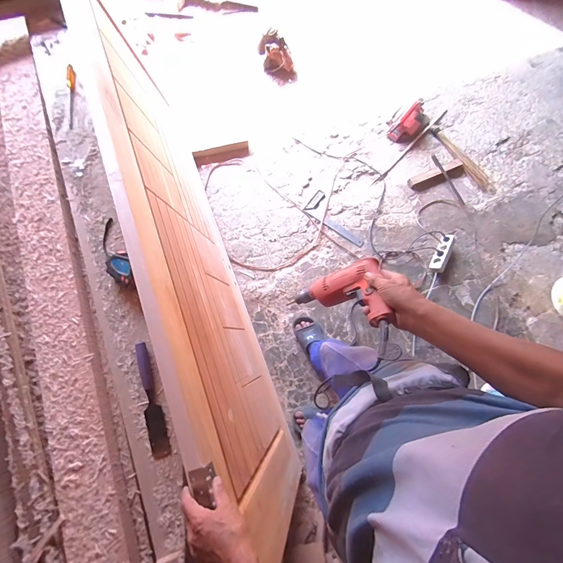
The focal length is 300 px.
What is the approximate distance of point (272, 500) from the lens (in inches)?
30.85

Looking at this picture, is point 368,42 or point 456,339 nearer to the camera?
point 456,339

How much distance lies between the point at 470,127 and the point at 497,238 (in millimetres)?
665

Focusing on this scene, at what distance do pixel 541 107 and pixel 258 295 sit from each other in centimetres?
194.3

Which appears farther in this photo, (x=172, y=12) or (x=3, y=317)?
(x=172, y=12)

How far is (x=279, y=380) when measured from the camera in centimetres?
132.1

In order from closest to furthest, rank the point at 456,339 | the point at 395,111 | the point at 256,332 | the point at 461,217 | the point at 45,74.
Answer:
the point at 456,339
the point at 45,74
the point at 256,332
the point at 461,217
the point at 395,111

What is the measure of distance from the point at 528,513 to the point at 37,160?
1.158 metres

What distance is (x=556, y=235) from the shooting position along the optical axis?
5.040ft

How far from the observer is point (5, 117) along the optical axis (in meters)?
0.874

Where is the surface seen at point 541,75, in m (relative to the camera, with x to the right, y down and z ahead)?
(1.519, -1.206, 1.753)

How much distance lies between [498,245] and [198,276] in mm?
1504

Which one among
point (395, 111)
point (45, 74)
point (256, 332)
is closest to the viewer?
point (45, 74)

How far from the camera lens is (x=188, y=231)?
3.345ft

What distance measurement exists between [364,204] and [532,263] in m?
0.880

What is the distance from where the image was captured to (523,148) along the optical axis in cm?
164.8

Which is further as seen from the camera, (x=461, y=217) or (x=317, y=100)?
(x=317, y=100)

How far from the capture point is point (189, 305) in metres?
0.785

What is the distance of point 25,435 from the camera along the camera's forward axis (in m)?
0.643

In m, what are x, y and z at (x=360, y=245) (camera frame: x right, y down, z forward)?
(0.389, -0.180, 1.482)

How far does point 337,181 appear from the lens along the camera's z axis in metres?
1.592

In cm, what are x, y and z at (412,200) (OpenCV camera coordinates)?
(68.6, -42.4, 156.9)

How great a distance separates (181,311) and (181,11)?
213.1 centimetres
